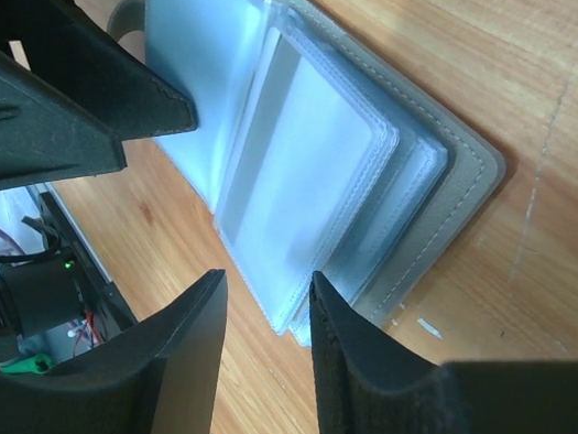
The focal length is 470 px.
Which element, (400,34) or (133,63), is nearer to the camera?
(400,34)

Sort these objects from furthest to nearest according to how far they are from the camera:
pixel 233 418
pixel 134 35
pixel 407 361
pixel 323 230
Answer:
pixel 233 418 > pixel 134 35 > pixel 323 230 > pixel 407 361

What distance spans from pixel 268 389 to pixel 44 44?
189 mm

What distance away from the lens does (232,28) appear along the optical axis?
161 mm

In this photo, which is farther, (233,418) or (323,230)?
(233,418)

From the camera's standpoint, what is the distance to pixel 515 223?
0.114m

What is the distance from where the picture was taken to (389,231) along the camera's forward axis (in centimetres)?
13.0

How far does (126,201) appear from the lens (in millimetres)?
313

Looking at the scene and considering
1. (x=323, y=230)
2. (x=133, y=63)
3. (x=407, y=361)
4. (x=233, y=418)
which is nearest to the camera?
(x=407, y=361)

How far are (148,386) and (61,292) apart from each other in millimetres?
378

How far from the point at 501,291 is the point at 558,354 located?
0.76 inches

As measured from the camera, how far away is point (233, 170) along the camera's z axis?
18.0 cm

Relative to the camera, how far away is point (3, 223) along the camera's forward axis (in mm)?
686

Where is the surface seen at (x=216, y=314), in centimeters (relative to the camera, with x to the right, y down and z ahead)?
(-1.9, 2.6, 12.5)

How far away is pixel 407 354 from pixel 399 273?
58mm

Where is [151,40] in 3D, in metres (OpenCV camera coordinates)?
(-0.059, -0.076, 0.203)

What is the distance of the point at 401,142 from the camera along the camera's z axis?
0.118 meters

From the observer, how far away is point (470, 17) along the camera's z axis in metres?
0.109

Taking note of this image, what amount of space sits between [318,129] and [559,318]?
0.078 metres

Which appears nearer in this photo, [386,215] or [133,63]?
[386,215]

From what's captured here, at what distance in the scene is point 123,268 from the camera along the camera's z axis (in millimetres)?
355

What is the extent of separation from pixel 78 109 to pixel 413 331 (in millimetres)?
128

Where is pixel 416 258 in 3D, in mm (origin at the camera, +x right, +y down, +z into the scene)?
(36, 12, 133)
